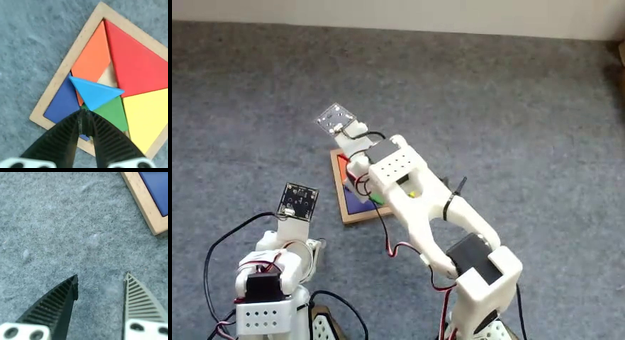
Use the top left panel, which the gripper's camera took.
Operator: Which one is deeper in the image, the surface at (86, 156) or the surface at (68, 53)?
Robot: the surface at (86, 156)
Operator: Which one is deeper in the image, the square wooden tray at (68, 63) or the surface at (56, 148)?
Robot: the square wooden tray at (68, 63)
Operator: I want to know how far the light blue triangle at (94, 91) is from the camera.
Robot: 13.9 cm
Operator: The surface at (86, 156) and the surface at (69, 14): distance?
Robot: 13.8 cm
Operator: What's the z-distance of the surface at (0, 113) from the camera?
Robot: 15.9 cm
